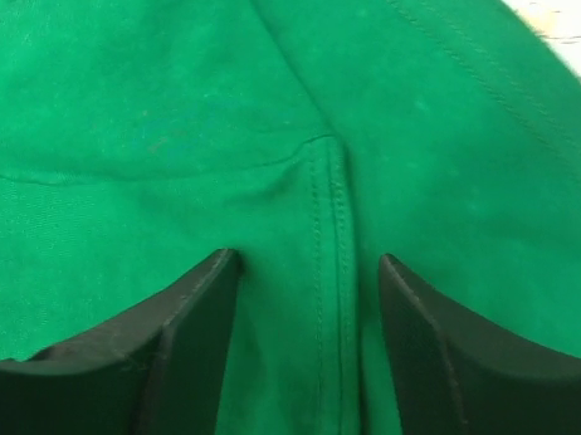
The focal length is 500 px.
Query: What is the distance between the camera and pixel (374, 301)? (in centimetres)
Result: 14.8 cm
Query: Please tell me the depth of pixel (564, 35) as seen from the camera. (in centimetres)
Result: 14.2 cm
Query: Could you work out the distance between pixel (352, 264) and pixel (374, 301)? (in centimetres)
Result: 1.4 cm
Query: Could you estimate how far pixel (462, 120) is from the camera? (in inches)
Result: 5.8 in
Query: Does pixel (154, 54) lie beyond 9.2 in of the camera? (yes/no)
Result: No
